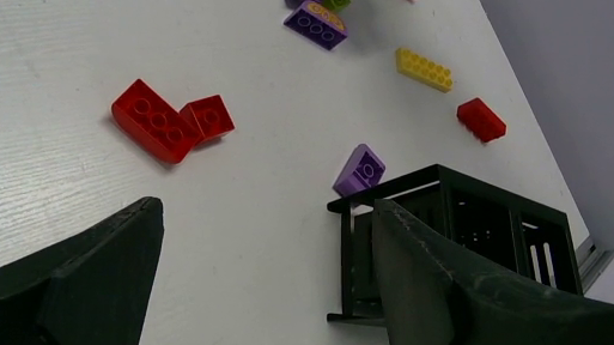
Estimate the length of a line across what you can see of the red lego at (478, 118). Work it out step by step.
True span ≈ 6.8 cm
Edges: (463, 103), (497, 137)
Apparent span = sqrt((497 - 463)^2 + (137 - 103)^2) = 48 px
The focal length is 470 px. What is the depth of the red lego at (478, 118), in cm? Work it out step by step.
Depth = focal length * true span / apparent span = 470 * 6.8 / 48 = 66.6 cm
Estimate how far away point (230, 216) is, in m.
0.39
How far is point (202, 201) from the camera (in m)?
0.38
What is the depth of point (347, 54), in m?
0.54
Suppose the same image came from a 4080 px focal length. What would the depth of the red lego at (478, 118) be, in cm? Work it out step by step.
Depth = focal length * true span / apparent span = 4080 * 6.8 / 48 = 578.0 cm
